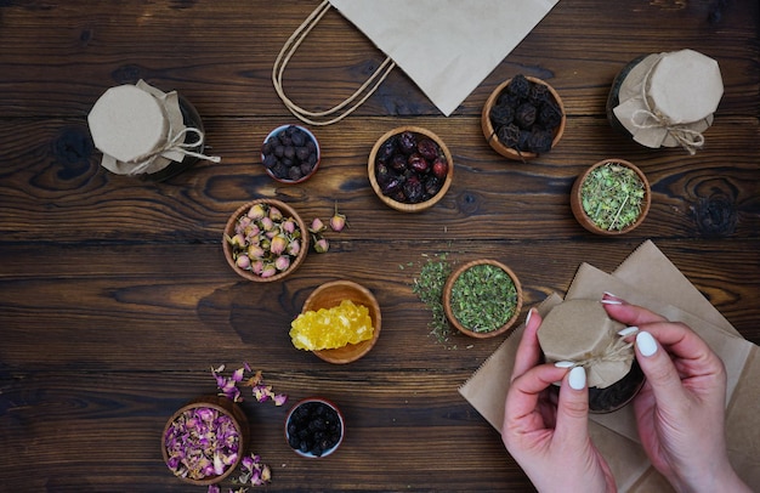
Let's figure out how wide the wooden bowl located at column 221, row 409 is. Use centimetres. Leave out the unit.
7.9

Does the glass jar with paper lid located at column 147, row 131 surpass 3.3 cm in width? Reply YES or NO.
YES

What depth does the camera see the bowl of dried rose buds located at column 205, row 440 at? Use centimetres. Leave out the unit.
63.1

